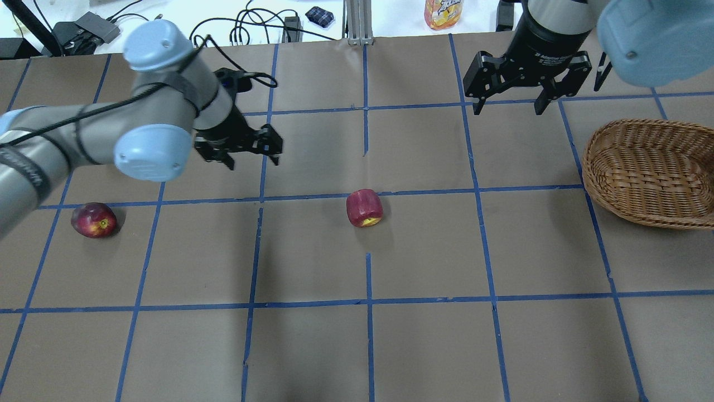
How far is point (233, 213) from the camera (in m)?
0.881
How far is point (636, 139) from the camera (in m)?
0.868
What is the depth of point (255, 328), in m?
0.774
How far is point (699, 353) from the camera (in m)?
0.719
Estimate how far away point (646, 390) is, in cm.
69.8
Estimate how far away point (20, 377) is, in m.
0.762
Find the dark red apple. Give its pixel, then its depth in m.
(93, 220), 0.822 m
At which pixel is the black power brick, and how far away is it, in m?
(291, 22), 1.211 m
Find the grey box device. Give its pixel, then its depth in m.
(83, 36), 1.228 m
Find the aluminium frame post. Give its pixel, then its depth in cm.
(356, 14), 98.0 cm
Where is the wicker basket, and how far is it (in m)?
(655, 171), 0.851 m
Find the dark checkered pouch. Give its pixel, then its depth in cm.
(323, 18), 120.5 cm
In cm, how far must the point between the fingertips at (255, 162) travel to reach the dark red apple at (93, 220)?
37.7
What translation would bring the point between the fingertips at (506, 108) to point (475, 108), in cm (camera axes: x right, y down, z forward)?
-5.0, 0.2, -1.2
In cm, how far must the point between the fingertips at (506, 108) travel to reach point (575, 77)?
10.1
